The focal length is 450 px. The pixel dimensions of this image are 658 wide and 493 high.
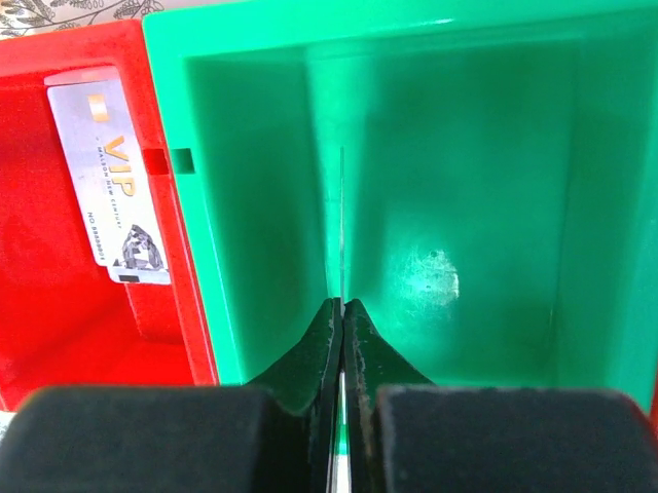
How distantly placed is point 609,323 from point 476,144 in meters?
0.083

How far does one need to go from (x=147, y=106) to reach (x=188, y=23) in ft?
0.084

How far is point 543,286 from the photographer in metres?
0.177

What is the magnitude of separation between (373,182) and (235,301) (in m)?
0.080

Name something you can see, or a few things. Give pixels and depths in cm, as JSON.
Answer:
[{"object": "green bin", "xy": [606, 205], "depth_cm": 11.2}, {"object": "silver VIP card", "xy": [109, 175], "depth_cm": 20.8}]

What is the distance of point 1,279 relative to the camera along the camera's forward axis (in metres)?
0.192

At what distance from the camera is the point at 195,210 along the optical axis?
4.85 inches

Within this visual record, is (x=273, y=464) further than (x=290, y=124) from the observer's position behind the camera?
No

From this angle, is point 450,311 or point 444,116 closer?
point 444,116

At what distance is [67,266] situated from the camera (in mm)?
219

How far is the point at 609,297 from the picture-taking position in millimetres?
107

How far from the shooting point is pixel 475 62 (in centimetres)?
15.5

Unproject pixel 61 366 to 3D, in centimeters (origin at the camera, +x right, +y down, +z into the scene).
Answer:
(-13.0, 5.8, 21.9)

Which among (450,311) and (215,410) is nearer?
(215,410)

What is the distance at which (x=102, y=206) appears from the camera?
216 mm

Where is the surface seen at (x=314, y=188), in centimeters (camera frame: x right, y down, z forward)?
(-0.6, -2.4, 18.8)

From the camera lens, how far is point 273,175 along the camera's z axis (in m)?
0.155

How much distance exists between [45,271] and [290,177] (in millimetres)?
130
